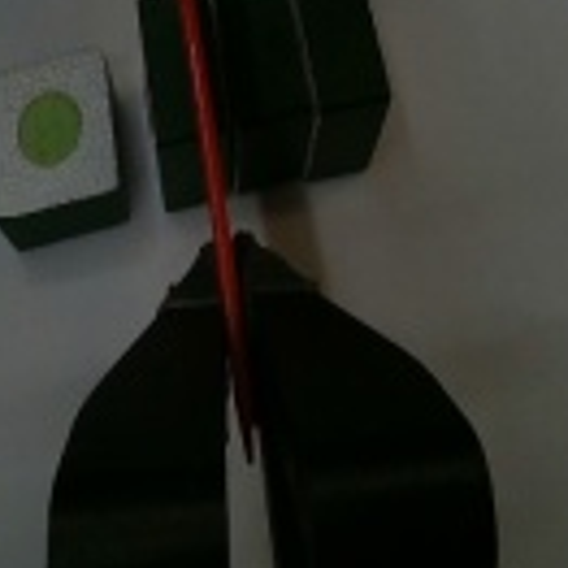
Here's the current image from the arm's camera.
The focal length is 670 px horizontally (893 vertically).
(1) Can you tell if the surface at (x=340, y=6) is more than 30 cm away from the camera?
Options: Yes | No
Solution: No
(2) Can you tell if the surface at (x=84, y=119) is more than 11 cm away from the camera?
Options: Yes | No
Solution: Yes
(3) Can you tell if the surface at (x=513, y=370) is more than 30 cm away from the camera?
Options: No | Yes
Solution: No
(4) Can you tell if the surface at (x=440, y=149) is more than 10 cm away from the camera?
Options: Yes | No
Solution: Yes
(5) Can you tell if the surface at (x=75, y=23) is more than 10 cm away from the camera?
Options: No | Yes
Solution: Yes
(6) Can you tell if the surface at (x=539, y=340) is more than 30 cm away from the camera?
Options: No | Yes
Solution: No
